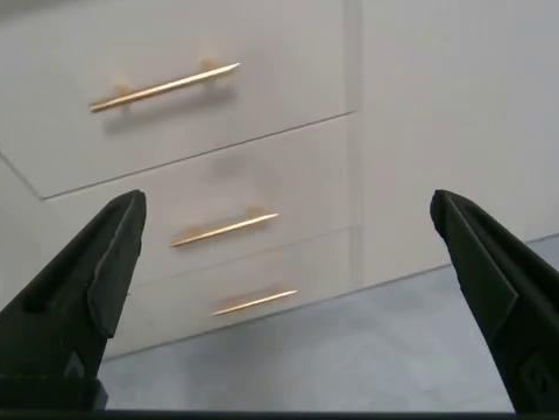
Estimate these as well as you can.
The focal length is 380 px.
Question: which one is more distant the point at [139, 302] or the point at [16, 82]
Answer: The point at [139, 302].

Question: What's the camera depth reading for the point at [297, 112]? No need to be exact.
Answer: ~462 millimeters.

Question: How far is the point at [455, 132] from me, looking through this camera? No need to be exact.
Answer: ~562 millimeters.

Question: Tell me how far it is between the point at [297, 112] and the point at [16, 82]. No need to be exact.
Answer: ~294 millimeters.

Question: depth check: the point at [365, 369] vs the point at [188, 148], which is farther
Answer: The point at [365, 369].

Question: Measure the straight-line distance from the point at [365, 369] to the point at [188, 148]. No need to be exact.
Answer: ~636 millimeters.

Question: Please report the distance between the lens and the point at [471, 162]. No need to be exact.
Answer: ~620 millimeters.

